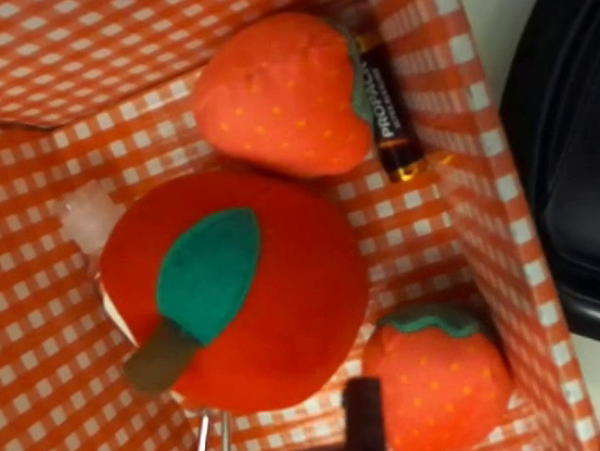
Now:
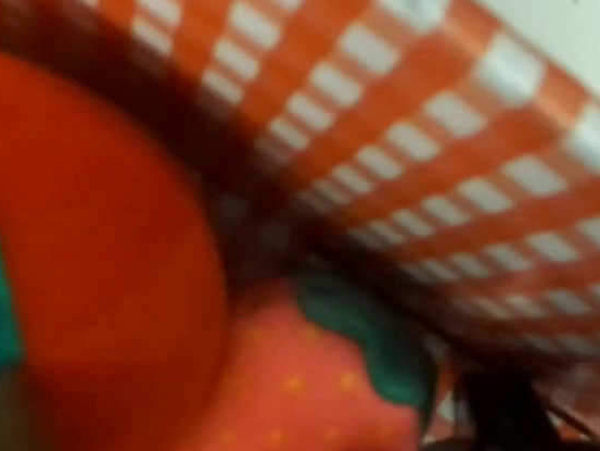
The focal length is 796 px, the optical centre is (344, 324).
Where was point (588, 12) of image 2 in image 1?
out of view
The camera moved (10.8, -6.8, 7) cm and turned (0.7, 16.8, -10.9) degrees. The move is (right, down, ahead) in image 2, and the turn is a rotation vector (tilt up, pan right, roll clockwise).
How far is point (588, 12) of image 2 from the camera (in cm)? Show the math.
Same point in image 1: out of view, so can't triangulate
Depth ≈ 18.7 cm
